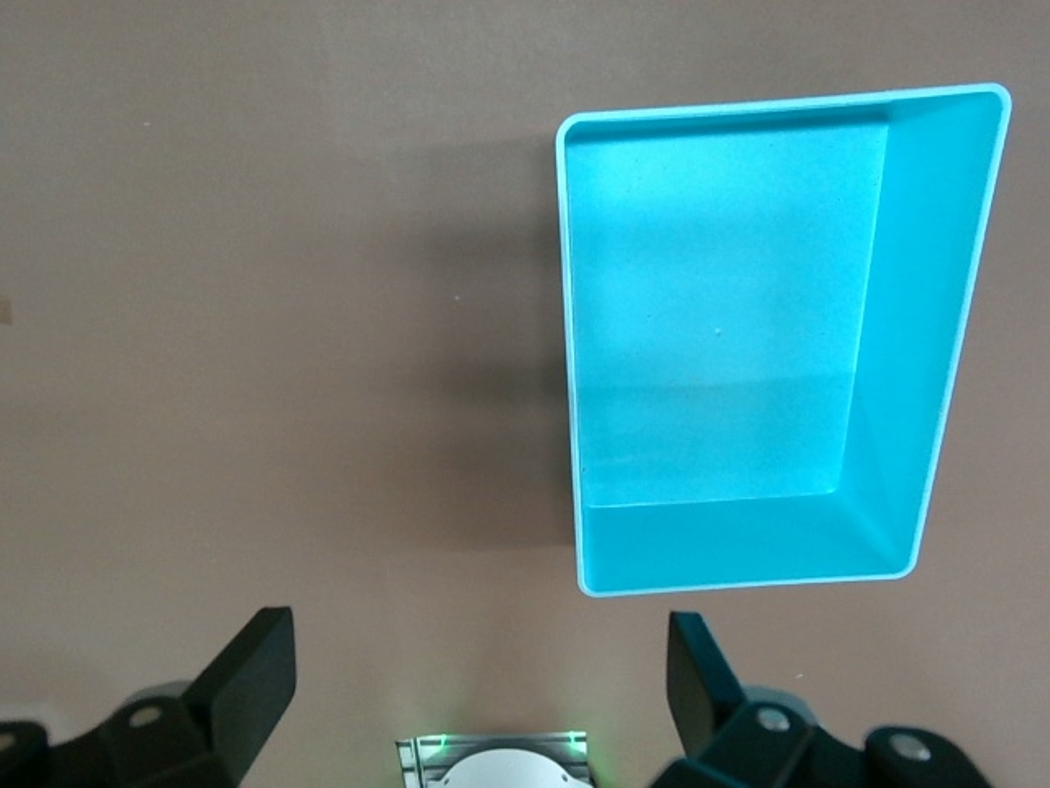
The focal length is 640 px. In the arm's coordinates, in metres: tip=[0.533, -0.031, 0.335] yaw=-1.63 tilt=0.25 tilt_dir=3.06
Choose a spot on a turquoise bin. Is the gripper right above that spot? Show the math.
Turquoise bin: pixel (922, 329)
Spot straight below the gripper: (511, 315)
Offset right in the image ~ 0.267 m
Offset up in the image ~ 0.006 m (measured in the arm's xy plane; from this camera angle, the point appears below the landing spot)
Image right, in the arm's axes = (cos(yaw), sin(yaw)) = (cos(-1.63), sin(-1.63)) = (-0.059, -0.998)
Image up, in the arm's axes = (-sin(yaw), cos(yaw)) = (0.998, -0.059)
Move = offset right * image right + offset up * image up = 0.267 * (-0.059, -0.998) + 0.006 * (0.998, -0.059) = (-0.010, -0.267) m
New position = tip + move = (0.533, -0.031) + (-0.010, -0.267) = (0.523, -0.298) m
Distance to move = sqrt((-0.010)**2 + (-0.267)**2) = 0.267 m
Lined up (within 0.02 m)? 0.267 >= 0.02, so no
